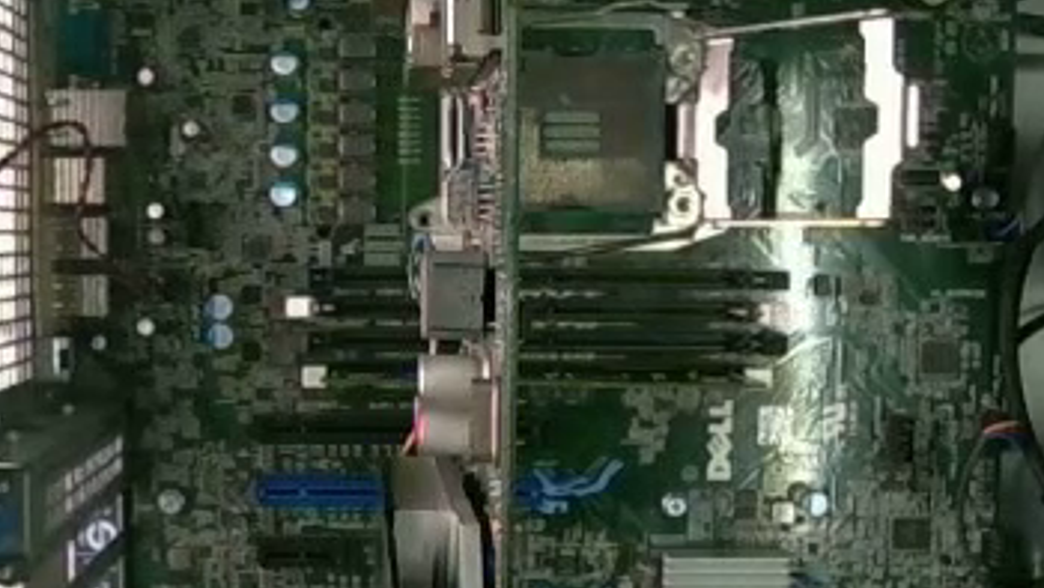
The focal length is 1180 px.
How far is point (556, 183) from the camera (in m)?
0.376
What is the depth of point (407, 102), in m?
0.376
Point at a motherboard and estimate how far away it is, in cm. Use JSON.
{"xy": [741, 189], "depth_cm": 37.5}
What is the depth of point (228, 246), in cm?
38.1
